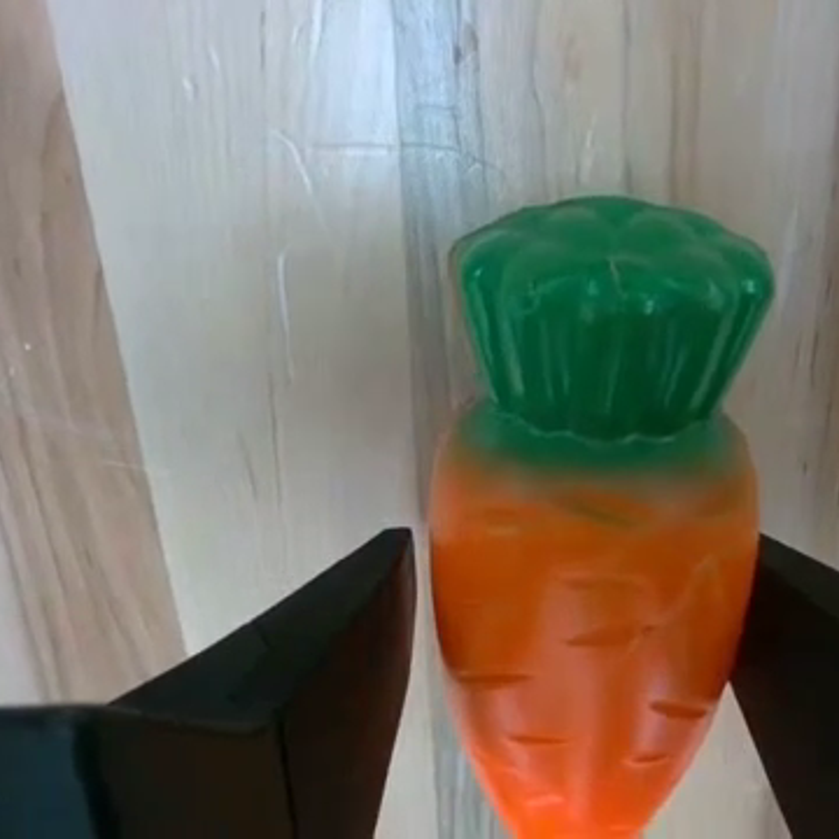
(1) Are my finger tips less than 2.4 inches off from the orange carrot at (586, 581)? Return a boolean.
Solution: True
